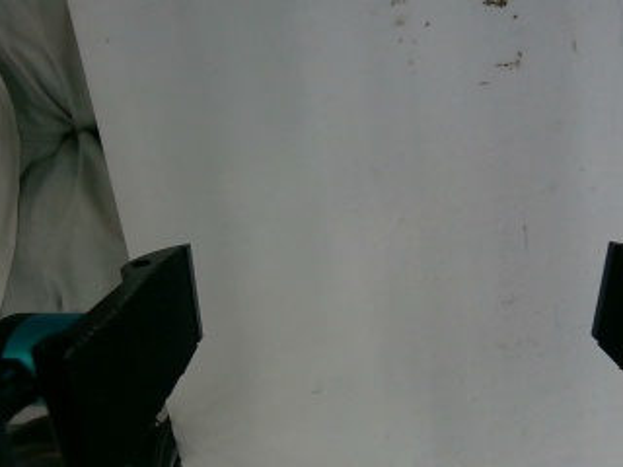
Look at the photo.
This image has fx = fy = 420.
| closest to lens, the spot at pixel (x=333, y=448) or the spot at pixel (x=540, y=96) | the spot at pixel (x=540, y=96) |
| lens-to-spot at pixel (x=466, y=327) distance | 24.2 cm |
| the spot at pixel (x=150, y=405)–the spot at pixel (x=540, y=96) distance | 23.3 cm |
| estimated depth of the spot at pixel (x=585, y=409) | 23.8 cm |
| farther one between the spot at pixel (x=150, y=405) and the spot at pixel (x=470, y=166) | the spot at pixel (x=470, y=166) |
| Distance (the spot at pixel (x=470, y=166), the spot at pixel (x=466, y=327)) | 9.4 cm |
